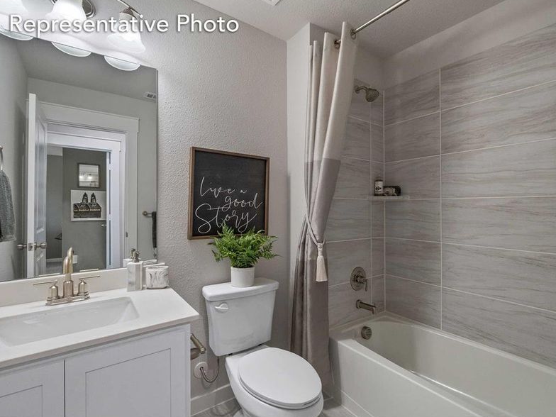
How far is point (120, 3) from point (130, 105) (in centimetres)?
50

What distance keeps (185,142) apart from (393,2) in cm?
149

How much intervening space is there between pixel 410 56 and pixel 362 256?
1.57 metres

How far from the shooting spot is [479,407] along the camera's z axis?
1594mm

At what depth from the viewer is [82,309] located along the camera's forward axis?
1.18 metres

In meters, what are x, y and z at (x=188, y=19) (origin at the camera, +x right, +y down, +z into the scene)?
(-0.51, -1.09, 1.62)

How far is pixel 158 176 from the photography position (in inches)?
60.5

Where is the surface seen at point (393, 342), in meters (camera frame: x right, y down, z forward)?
(0.84, 0.98, 2.06)

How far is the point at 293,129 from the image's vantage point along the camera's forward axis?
1961 mm

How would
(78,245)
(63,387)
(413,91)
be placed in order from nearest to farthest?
1. (63,387)
2. (78,245)
3. (413,91)

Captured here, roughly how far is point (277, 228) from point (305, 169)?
47 cm

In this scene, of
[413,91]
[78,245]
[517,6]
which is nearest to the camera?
[78,245]

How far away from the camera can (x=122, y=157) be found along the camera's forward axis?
1.44m

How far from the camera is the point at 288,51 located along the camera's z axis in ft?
6.58

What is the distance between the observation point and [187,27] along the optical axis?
162cm

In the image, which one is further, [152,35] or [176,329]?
[152,35]

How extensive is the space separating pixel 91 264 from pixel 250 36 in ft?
5.43

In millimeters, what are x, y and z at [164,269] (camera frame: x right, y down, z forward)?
(-578, 310, 1438)

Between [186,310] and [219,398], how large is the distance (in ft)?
3.08

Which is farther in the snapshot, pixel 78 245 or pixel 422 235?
pixel 422 235

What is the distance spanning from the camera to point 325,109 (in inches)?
65.3

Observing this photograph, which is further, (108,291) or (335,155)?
(335,155)

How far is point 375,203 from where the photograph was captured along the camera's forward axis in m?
2.25
